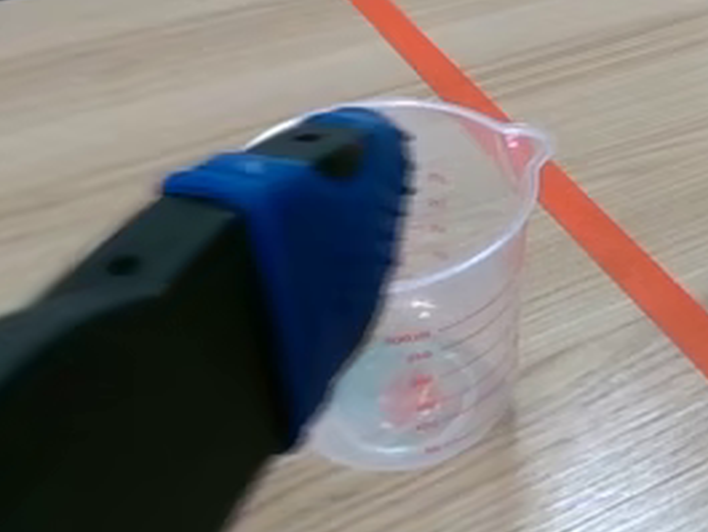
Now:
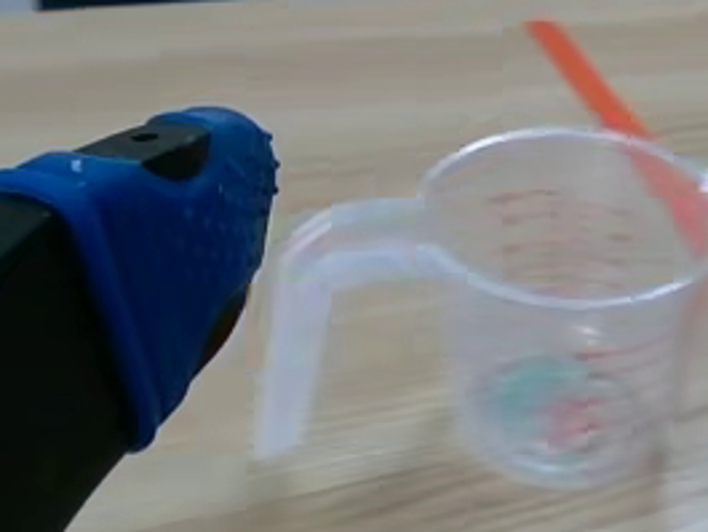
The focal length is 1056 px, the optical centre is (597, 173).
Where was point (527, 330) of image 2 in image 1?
hidden
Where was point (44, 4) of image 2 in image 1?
out of view
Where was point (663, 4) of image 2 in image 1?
out of view
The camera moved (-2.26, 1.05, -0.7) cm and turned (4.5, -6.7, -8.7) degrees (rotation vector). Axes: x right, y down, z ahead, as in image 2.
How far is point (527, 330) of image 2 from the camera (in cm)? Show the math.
Same point in image 1: hidden, so can't triangulate
Estimated depth ≈ 27.5 cm
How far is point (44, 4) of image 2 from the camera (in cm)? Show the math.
Same point in image 1: out of view, so can't triangulate
Estimated depth ≈ 68.4 cm
